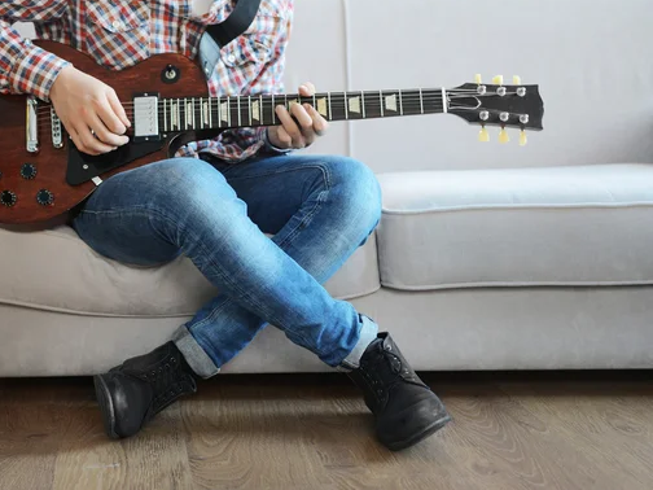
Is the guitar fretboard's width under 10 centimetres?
Yes.
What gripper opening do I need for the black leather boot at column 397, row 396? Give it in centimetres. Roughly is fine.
9 centimetres.
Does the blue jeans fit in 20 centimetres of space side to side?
No.
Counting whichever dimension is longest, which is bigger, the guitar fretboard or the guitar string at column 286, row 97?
The guitar string.
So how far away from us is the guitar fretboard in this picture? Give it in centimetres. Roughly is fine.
211 centimetres.
